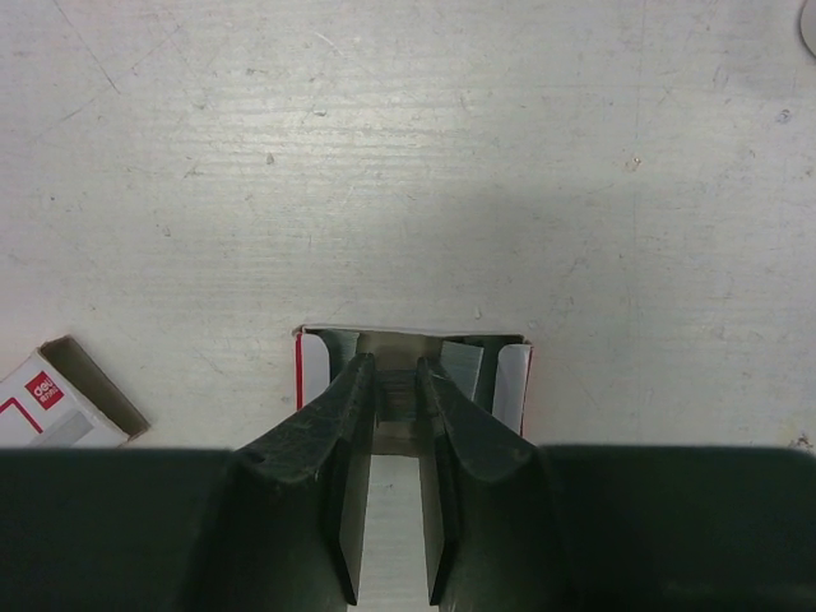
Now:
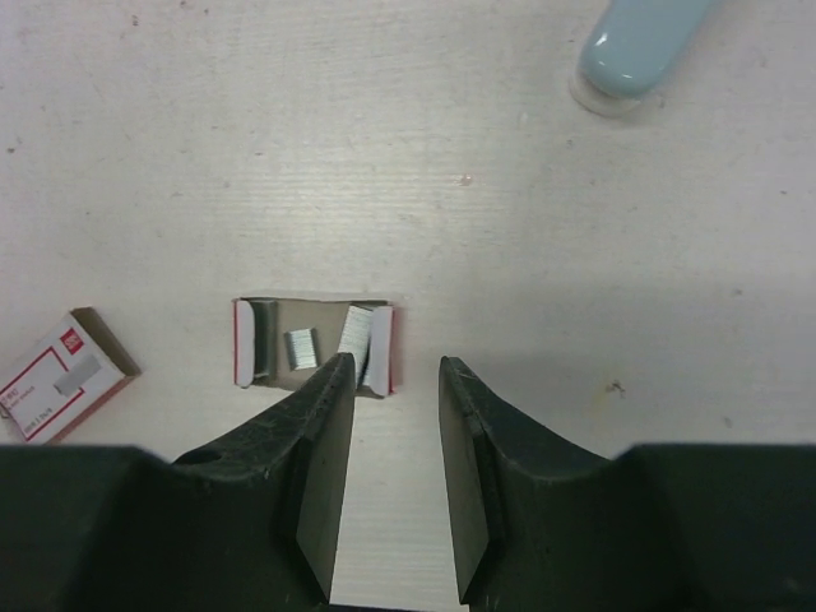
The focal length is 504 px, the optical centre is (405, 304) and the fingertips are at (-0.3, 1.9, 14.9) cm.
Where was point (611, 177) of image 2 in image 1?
out of view
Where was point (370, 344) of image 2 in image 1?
[494, 395]
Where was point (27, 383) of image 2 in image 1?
out of view
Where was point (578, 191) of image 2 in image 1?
[787, 185]
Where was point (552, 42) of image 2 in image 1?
out of view
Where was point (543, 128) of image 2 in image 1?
[750, 90]
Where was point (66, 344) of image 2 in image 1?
[37, 395]
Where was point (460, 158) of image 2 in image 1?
[626, 131]
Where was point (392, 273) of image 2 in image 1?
[516, 293]
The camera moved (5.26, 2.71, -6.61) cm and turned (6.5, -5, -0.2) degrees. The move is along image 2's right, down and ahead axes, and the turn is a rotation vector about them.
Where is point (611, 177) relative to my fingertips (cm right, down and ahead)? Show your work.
Match in image 1: out of view, so can't triangulate
Estimated depth ≈ 20.0 cm
Right of the camera = (x − centre x) × depth ÷ focal length = (611 − 405) × 20.0 ÷ 504 = 8.2 cm
Down from the camera = (y − centre y) × depth ÷ focal length = (177 − 304) × 20.0 ÷ 504 = -5.0 cm
Offset = (right, down, depth) − fingertips = (8.2, -5.0, 20.0) − (-0.3, 1.9, 14.9) = (8.5, -6.9, 5.1) cm
Between the fingers? no
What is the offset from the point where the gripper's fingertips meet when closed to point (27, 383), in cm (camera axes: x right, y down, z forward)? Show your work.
Match in image 1: out of view, so can't triangulate
Estimated depth ≈ 23.0 cm
Right of the camera ≈ -17.5 cm
Down from the camera ≈ 3.7 cm
Offset = (right, down, depth) − fingertips = (-17.5, 3.7, 23.0) − (-0.3, 1.9, 14.9) = (-17.2, 1.8, 8.1) cm
Between the fingers? no
